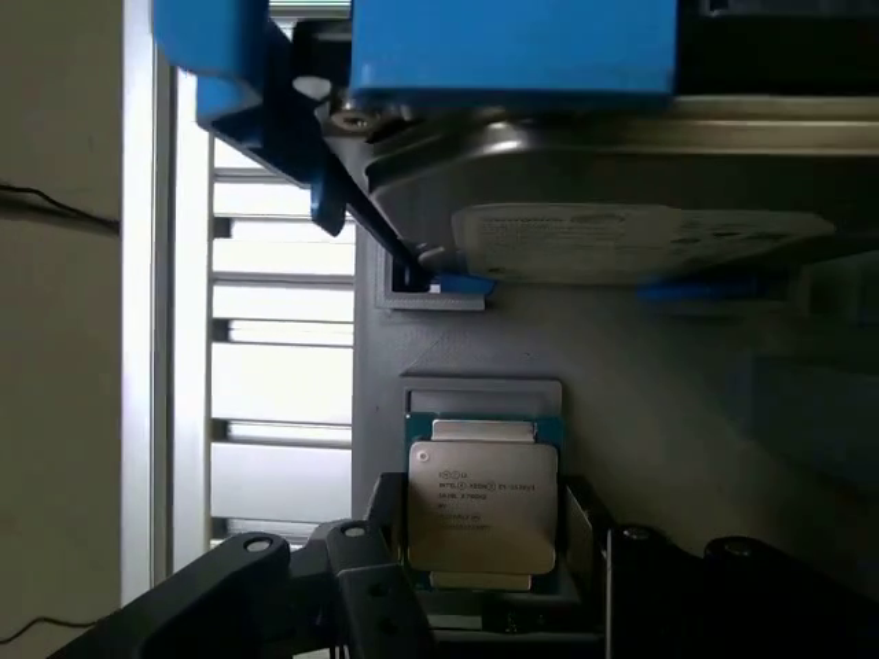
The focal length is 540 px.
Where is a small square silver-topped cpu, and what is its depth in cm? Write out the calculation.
Location: (484, 497)
Endpoints: (408, 505), (556, 509)
Apparent span = √((556 − 408)² + (509 − 505)²) = 148 px
True span ≈ 3.9 cm
Distance = focal length × true span / apparent span = 540 × 3.9 / 148 = 14.2 cm
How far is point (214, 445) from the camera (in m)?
0.209
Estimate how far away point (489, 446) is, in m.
0.145
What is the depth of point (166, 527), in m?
0.211
